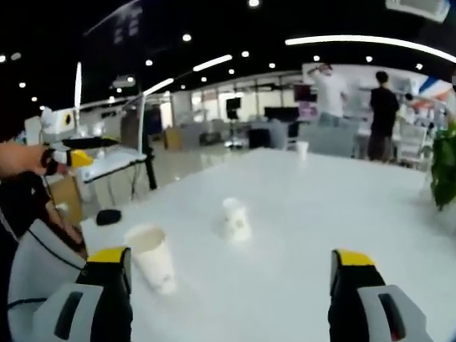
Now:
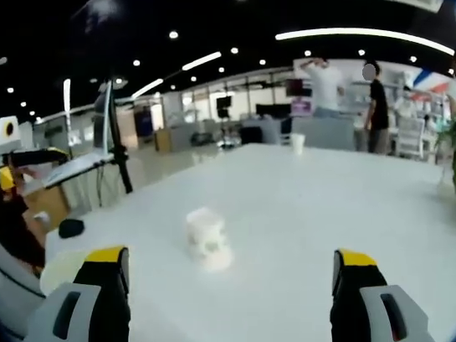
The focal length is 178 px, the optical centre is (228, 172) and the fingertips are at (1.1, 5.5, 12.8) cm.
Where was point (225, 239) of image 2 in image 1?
[241, 234]
